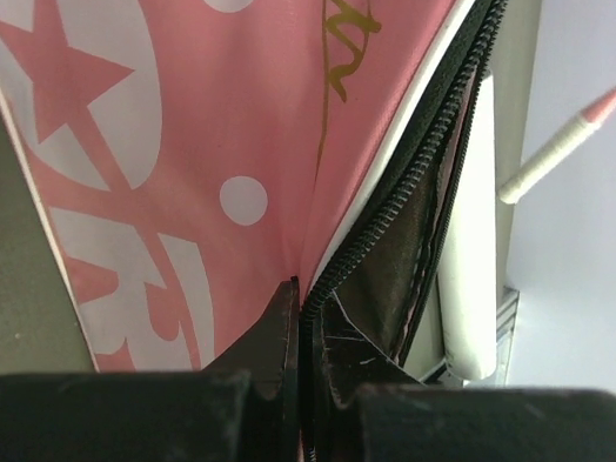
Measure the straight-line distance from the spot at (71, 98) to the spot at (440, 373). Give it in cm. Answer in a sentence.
The vector from the spot at (71, 98) to the spot at (440, 373) has a length of 57.9 cm.

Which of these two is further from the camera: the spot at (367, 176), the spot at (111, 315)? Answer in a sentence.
Of the spot at (367, 176) and the spot at (111, 315), the more remote from the camera is the spot at (111, 315).

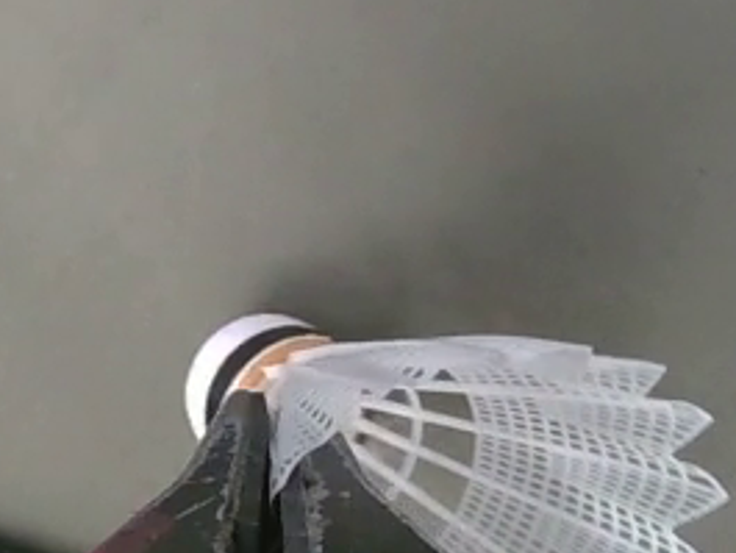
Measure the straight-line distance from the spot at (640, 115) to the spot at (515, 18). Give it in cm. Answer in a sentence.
The vector from the spot at (640, 115) to the spot at (515, 18) has a length of 2.3 cm.

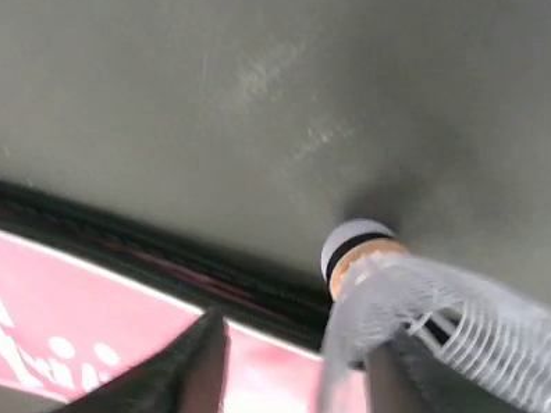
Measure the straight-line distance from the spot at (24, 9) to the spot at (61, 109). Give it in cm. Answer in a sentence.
The vector from the spot at (24, 9) to the spot at (61, 109) has a length of 3.5 cm.

